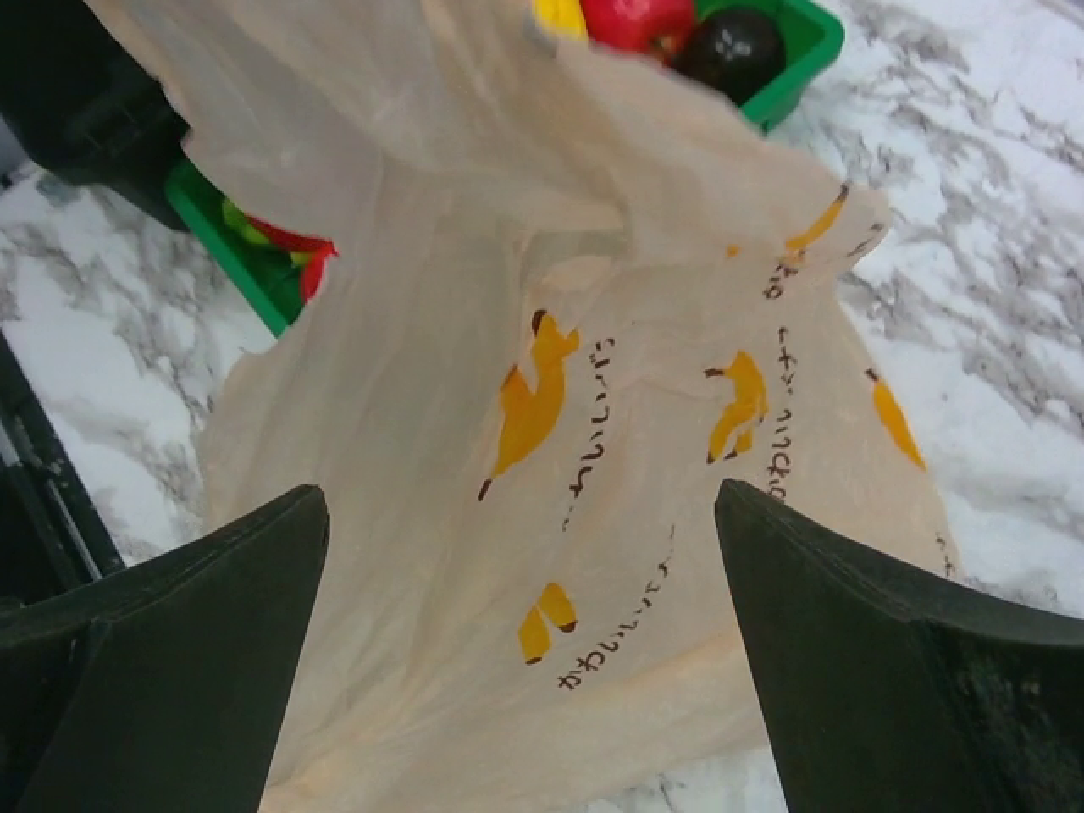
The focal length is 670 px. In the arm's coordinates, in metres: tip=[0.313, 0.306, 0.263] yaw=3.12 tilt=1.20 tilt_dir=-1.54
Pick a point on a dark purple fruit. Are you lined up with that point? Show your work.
Dark purple fruit: pixel (735, 51)
Where the gripper would land if lowered straight down: (595, 579)
Error right in the image ≈ 0.101 m
Error up in the image ≈ 0.298 m
Image right, in the arm's axes = (cos(yaw), sin(yaw)) = (cos(3.12), sin(3.12)) = (-1.000, 0.022)
Image up, in the arm's axes = (-sin(yaw), cos(yaw)) = (-0.022, -1.000)
Move = error right × image right + error up × image up = 0.101 × (-1.000, 0.022) + 0.298 × (-0.022, -1.000) = (-0.108, -0.296) m
Goal = tip + move = (0.313, 0.306) + (-0.108, -0.296) = (0.205, 0.010) m
Length of the move = √((-0.108)² + (-0.296)²) = 0.315 m
Lined up (within 0.02 m)? 0.315 ≥ 0.02, so no
